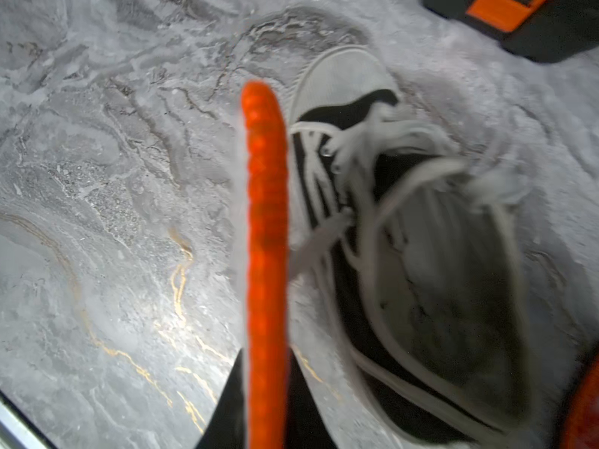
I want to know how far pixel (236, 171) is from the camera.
20.2cm or so.
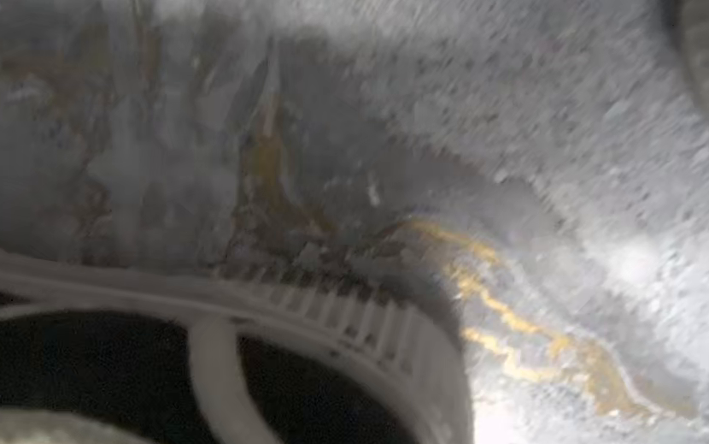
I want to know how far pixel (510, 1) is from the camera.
13.3cm or so.
